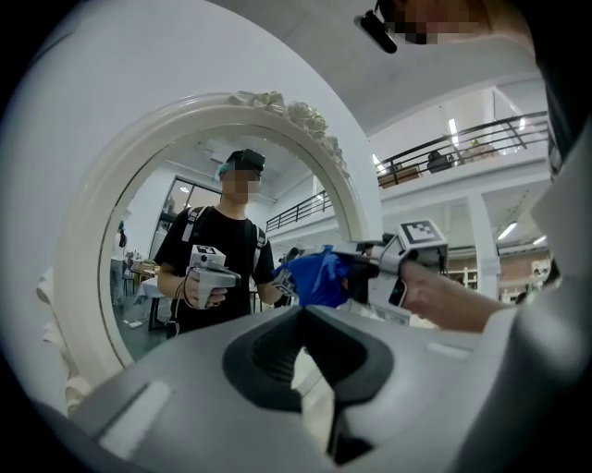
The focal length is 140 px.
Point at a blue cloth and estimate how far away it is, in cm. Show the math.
Pixel: (317, 274)
Edges: (296, 290), (348, 270)
Size in the image = √((348 − 296)² + (290 − 270)²) = 56 px
Real size ≈ 9.7 cm
Distance from the camera = focal length × real size / size in the image = 140 × 9.7 / 56 = 24.2 cm
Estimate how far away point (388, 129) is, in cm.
242.3
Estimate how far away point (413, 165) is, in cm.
207.4
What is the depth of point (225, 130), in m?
0.190
